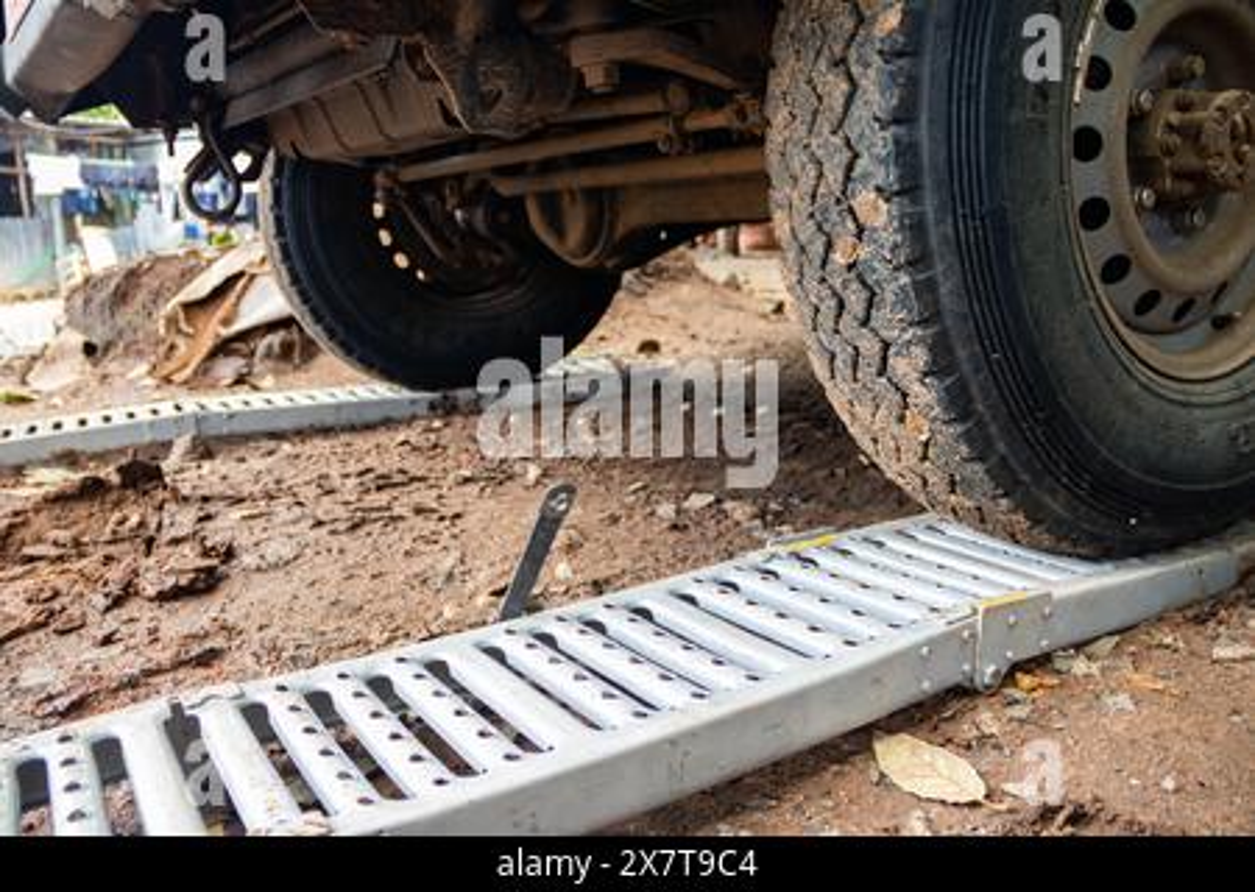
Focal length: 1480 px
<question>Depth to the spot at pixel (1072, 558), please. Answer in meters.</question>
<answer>~1.68 meters</answer>
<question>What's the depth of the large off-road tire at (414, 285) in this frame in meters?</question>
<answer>~2.62 meters</answer>
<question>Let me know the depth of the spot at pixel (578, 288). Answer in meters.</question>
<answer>~2.78 meters</answer>
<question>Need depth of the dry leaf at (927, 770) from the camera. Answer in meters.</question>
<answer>~1.48 meters</answer>
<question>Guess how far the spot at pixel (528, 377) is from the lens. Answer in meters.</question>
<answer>~2.82 meters</answer>
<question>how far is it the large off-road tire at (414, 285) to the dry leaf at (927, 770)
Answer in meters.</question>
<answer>~1.46 meters</answer>
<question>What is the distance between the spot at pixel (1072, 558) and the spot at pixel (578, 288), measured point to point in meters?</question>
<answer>~1.32 meters</answer>
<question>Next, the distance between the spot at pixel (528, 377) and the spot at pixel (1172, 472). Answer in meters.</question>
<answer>~1.43 meters</answer>
